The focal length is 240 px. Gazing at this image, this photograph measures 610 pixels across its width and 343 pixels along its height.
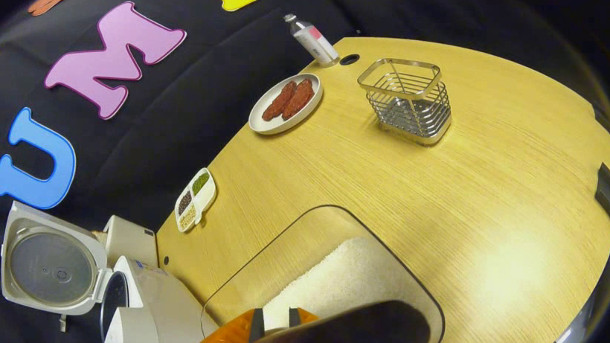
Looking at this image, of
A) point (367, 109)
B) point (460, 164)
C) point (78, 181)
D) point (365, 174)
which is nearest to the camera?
point (460, 164)

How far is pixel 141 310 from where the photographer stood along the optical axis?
7.28 inches

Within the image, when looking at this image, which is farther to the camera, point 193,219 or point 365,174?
point 193,219

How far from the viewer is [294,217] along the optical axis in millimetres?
352

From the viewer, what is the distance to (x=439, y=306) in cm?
17.3

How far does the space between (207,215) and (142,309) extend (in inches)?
12.47

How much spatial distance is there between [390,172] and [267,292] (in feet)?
0.82

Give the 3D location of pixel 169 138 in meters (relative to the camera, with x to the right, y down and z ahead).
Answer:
(-0.398, -0.129, 0.630)

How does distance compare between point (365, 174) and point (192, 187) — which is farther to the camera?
point (192, 187)

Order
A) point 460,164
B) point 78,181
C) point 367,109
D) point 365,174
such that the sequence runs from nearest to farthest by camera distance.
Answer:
1. point 460,164
2. point 365,174
3. point 367,109
4. point 78,181

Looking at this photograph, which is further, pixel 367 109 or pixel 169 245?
pixel 169 245

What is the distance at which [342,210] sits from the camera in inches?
12.32

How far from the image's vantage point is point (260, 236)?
368mm

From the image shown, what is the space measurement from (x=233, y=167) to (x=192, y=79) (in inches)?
13.71

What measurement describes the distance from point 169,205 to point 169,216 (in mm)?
111

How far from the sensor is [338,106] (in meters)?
0.46

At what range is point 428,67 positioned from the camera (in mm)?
229

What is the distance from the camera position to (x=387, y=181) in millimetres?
301

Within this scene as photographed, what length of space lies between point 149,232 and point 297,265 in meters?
0.54

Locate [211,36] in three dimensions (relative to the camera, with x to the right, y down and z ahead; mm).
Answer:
(-256, -480, 578)

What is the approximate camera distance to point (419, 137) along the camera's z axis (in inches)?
11.36

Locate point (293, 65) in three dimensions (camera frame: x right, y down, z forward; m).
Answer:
(-0.028, -0.427, 0.774)

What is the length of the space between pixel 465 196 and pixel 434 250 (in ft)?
0.26
